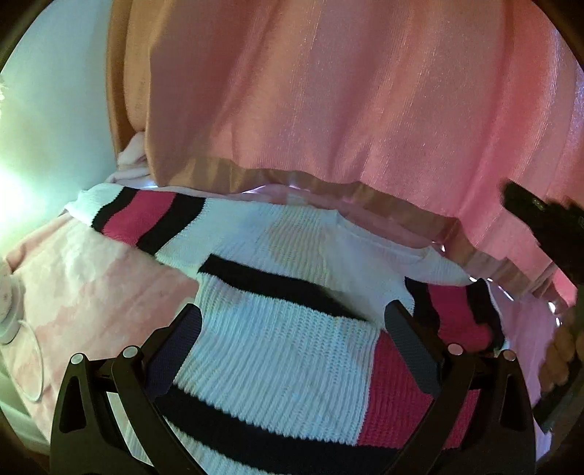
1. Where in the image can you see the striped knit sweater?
(277,329)
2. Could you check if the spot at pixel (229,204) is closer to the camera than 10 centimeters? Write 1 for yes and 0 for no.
0
